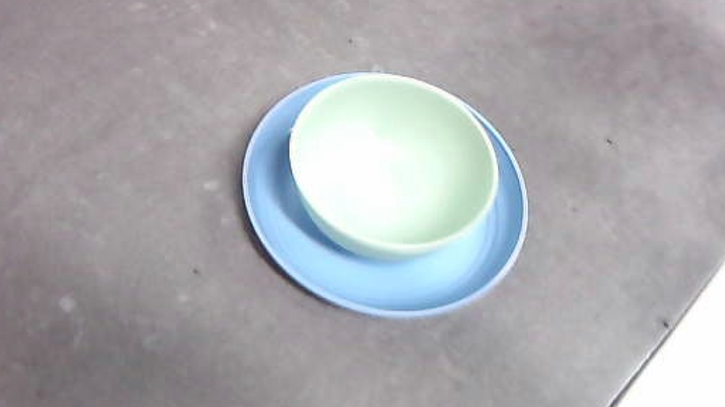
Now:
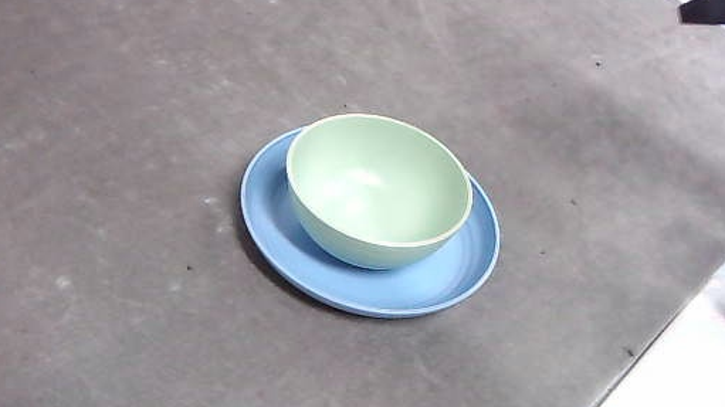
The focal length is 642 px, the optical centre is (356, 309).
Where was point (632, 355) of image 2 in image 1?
[666, 325]
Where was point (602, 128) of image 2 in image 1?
[643, 37]
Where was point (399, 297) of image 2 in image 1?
[421, 288]
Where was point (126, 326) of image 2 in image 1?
[138, 349]
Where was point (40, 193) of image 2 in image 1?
[28, 196]
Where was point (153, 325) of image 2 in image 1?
[166, 344]
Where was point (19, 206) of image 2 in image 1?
[8, 215]
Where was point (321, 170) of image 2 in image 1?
[328, 140]
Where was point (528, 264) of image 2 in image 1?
[557, 226]
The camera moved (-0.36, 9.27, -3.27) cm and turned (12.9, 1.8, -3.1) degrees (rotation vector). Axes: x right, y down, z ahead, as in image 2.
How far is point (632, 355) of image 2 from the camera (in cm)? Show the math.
Same point in image 1: (666, 325)
Lens distortion: small
With the camera's turn undone = (666, 325) rotated by (-12.9, -1.8, 3.1) degrees = (646, 488)
Disparity in y = 488 - 355 = 133 px
Pixels from centre = 488 - 309 = 179 px
Depth = (focal length * move down - pixels from centre * move ahead) / disparity = (642 * 9.27 - 179 * (-3.27)) / 133 = (5951.34 - (-585.33)) / 133 = 6536.67 / 133 = 49.1 cm
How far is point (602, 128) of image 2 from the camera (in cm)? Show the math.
Same point in image 1: (643, 37)
Lens distortion: small
With the camera's turn undone = (643, 37) rotated by (-12.9, -1.8, 3.1) degrees = (612, 211)
Disparity in y = 211 - 128 = 83 px
Pixels from centre = 211 - 309 = -98 px
Depth = (focal length * move down - pixels from centre * move ahead) / disparity = (642 * 9.27 - (-98) * (-3.27)) / 83 = (5951.34 - 320.46) / 83 = 5630.88 / 83 = 67.8 cm
